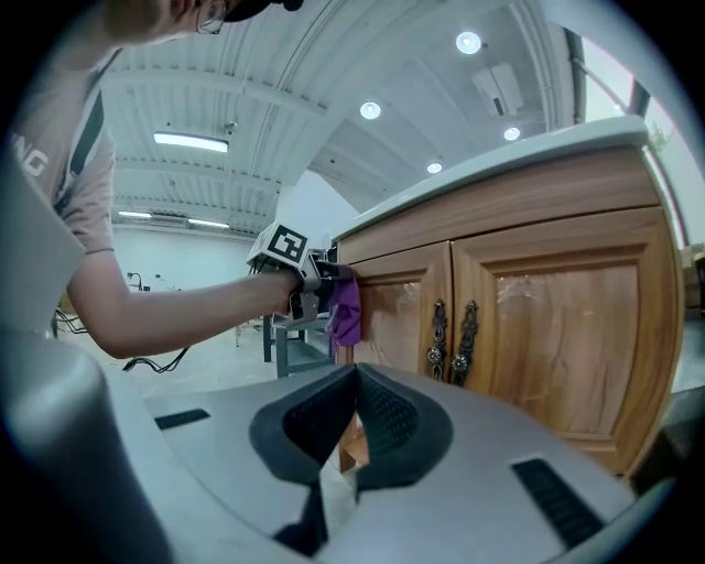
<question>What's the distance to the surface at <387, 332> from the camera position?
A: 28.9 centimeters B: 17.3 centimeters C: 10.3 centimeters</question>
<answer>A</answer>
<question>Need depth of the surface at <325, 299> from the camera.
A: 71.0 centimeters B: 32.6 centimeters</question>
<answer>B</answer>
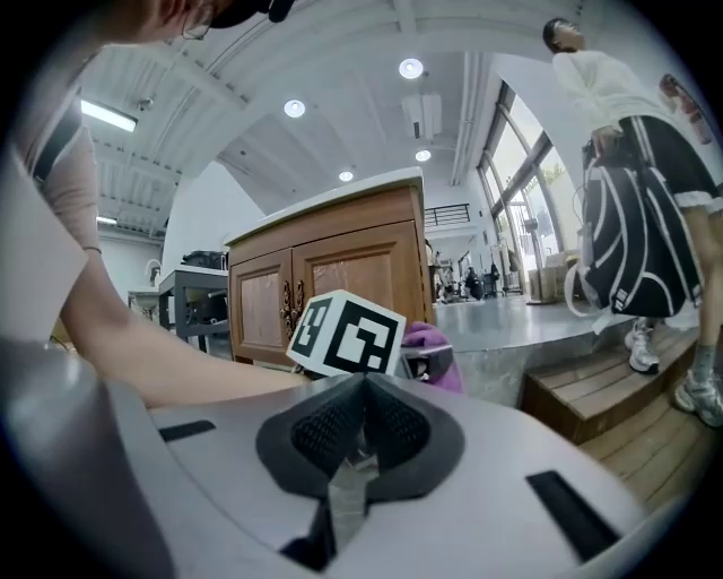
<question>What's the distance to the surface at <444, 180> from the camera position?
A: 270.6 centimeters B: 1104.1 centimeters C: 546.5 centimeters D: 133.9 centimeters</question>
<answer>C</answer>
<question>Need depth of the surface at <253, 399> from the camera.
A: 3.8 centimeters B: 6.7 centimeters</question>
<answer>B</answer>
